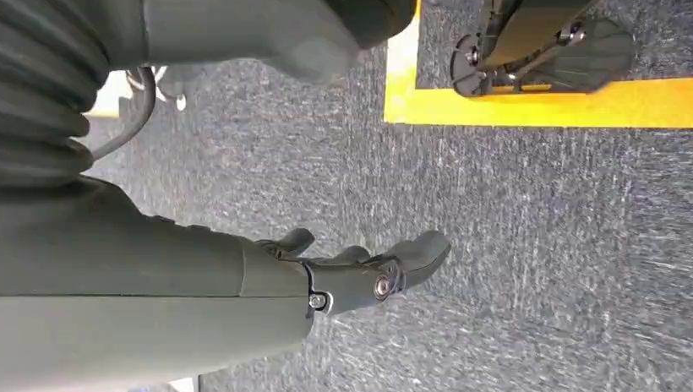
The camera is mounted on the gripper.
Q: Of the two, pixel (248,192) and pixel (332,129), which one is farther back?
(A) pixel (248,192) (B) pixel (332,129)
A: A
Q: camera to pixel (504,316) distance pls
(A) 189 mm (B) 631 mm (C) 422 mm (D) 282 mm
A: B
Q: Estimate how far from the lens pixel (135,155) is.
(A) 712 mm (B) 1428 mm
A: B
